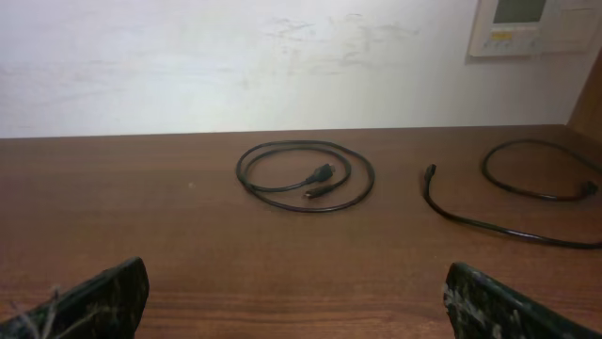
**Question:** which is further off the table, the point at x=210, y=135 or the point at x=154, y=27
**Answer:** point at x=154, y=27

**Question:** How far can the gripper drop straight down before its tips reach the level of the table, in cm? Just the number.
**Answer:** 17.2

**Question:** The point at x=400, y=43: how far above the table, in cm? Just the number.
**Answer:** 16.6

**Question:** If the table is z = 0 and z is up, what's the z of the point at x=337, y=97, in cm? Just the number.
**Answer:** 6.8

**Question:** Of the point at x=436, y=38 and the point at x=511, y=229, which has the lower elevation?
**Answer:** point at x=511, y=229

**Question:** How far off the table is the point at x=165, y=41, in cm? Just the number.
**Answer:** 18.1

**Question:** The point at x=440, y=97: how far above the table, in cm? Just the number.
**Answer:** 6.3

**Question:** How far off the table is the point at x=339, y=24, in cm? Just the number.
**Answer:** 20.0

